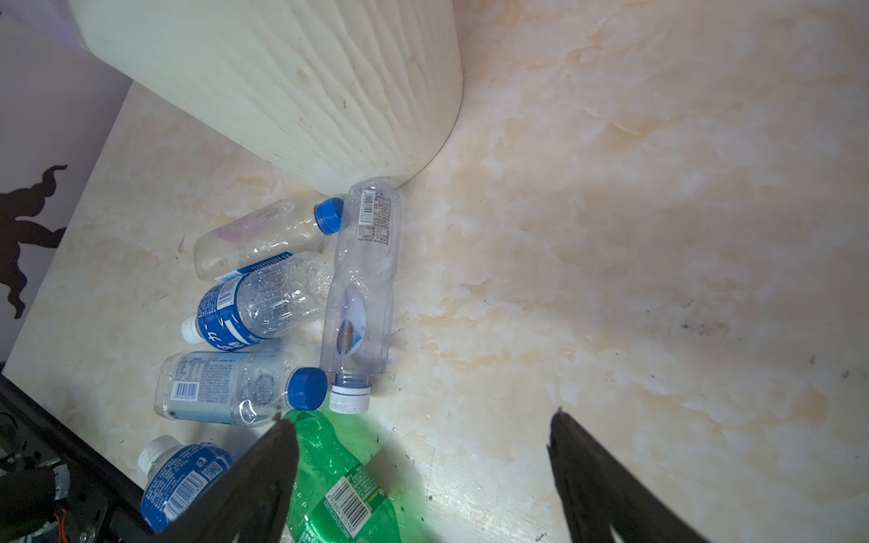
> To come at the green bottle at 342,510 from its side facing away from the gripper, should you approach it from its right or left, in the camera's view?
left
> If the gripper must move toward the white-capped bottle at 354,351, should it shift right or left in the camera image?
left
